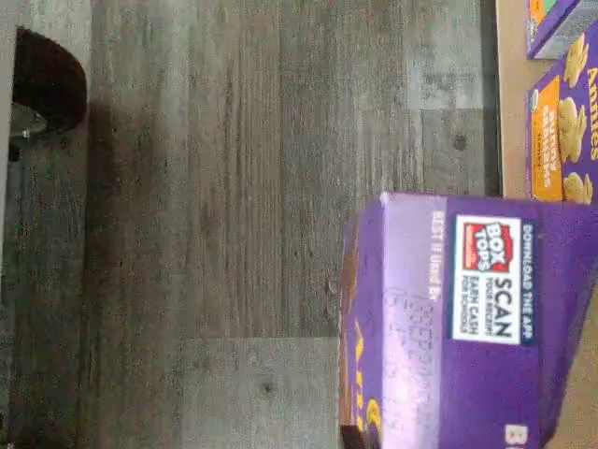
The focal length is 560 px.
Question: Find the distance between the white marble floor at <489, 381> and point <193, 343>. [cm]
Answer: I'd need a view that shows the white marble floor, and this one doesn't.

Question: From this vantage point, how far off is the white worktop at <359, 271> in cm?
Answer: I don't see any white worktop in this image.

